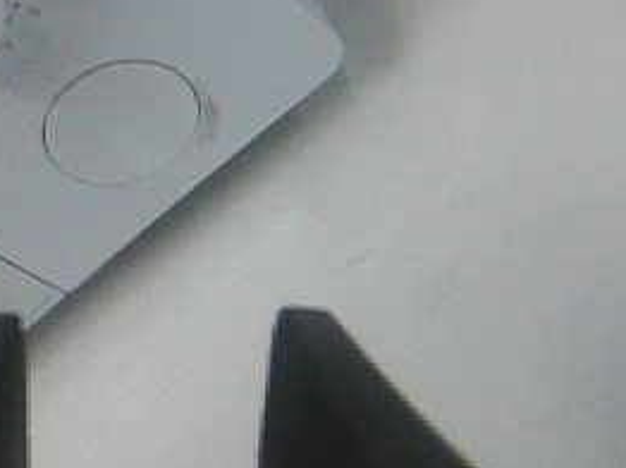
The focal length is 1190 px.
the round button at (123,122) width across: 3.5 cm
